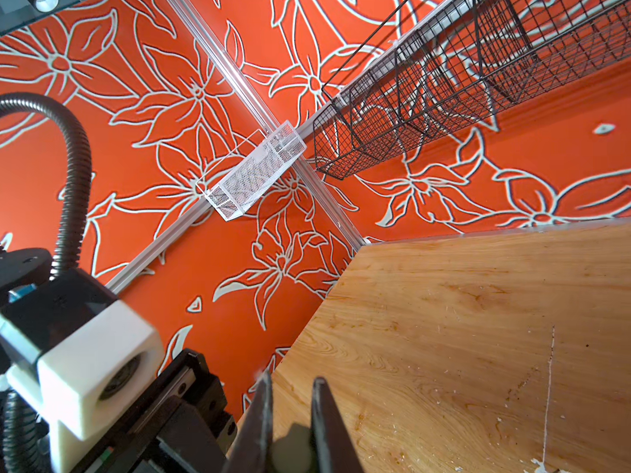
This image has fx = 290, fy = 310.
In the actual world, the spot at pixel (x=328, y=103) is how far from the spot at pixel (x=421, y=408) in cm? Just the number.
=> 59.0
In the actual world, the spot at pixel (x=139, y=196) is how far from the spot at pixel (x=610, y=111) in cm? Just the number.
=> 86.7
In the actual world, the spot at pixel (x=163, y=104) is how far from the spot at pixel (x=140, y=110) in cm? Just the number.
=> 5.9
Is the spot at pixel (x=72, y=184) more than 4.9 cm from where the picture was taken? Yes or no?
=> Yes.
